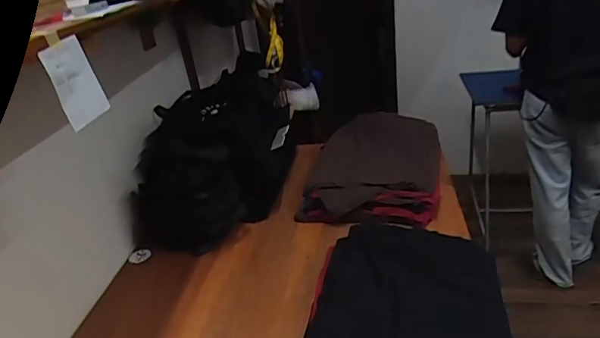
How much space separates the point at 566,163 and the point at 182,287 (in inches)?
64.02

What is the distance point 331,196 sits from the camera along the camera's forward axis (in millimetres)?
1278

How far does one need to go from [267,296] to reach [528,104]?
1454 millimetres

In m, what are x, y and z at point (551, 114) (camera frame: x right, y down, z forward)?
(0.947, -0.204, 1.779)

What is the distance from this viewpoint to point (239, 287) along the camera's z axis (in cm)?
107.6

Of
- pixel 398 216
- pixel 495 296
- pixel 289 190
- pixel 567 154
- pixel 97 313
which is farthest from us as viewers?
pixel 567 154

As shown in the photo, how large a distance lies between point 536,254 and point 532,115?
76.0cm

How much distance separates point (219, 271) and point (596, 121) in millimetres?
1541

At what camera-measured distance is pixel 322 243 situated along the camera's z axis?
120.2cm

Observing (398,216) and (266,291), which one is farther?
(398,216)

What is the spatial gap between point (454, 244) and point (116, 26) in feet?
3.419

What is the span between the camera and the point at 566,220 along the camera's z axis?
192.9 centimetres

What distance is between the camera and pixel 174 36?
5.076 feet

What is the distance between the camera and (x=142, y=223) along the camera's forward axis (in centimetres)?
131.4

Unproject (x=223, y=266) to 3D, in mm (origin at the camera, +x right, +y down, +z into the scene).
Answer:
(-187, 237, 1154)

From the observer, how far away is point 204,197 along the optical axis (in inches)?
45.68

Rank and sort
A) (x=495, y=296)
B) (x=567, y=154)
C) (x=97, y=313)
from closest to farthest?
(x=495, y=296)
(x=97, y=313)
(x=567, y=154)

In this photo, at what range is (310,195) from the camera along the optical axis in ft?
4.249

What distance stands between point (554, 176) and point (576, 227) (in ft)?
1.280

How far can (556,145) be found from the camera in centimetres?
189.1

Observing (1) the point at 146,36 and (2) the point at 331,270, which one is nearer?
(2) the point at 331,270

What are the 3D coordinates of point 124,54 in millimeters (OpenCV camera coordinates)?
(-510, -332, 1378)

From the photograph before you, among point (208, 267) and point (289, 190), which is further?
point (289, 190)
